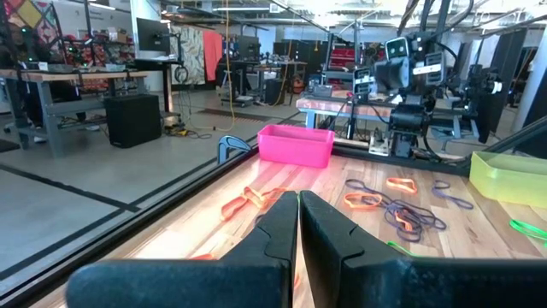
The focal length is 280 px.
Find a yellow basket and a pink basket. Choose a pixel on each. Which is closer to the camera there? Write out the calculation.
Yellow basket: at (508, 176), depth ≈ 52.5 cm
Pink basket: at (291, 145), depth ≈ 65.8 cm
Depths: 52.5 < 65.8
Closer to the camera: yellow basket
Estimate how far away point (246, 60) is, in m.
5.132
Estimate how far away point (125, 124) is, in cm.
324.5
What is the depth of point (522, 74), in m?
4.694
